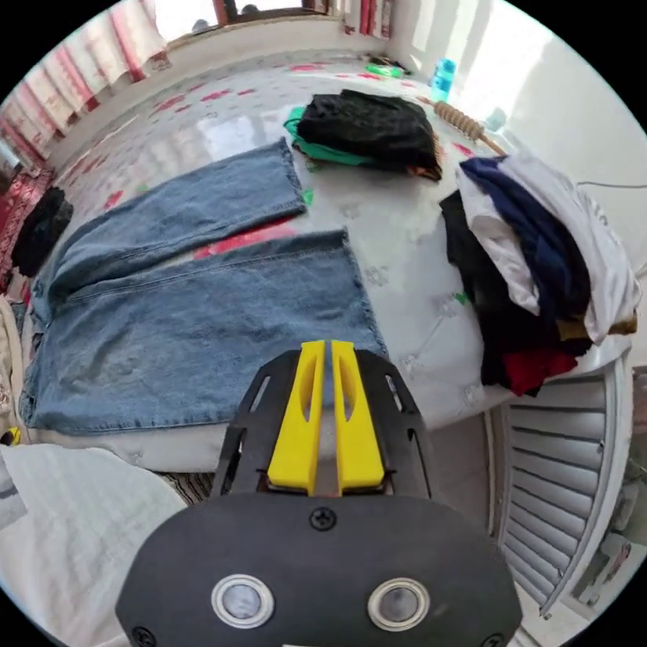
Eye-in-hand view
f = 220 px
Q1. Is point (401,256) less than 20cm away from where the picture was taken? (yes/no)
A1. no

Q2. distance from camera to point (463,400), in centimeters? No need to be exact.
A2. approximately 33cm

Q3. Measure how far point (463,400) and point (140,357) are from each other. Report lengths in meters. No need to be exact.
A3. approximately 0.62m

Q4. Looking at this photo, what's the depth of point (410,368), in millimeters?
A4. approximately 342mm

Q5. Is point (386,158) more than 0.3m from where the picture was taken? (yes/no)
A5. yes

